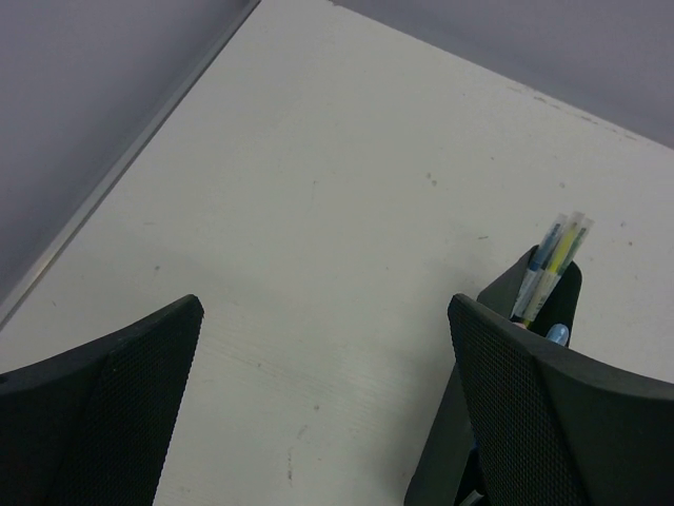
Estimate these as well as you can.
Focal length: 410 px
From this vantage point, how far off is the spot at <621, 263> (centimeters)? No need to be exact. 49 cm
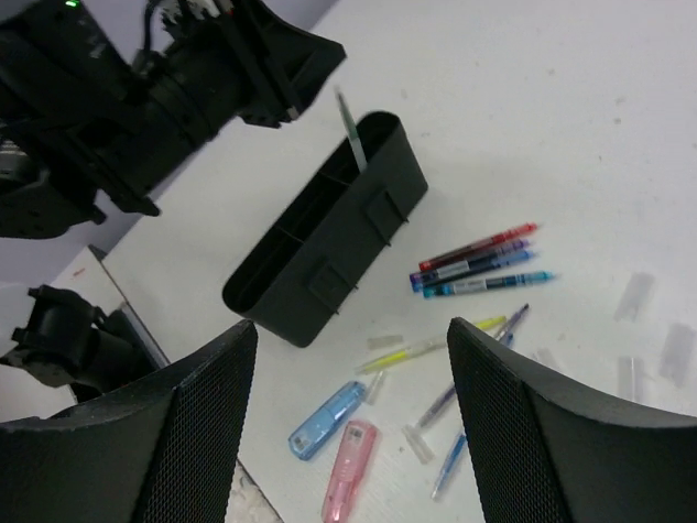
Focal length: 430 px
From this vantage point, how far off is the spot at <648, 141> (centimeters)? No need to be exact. 40 cm
